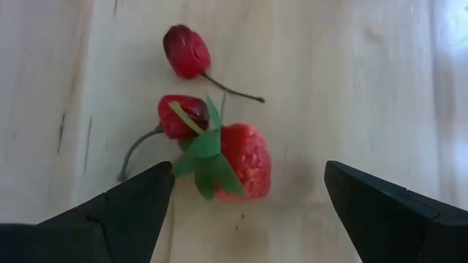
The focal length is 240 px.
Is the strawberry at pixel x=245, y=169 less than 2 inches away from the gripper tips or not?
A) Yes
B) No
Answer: A
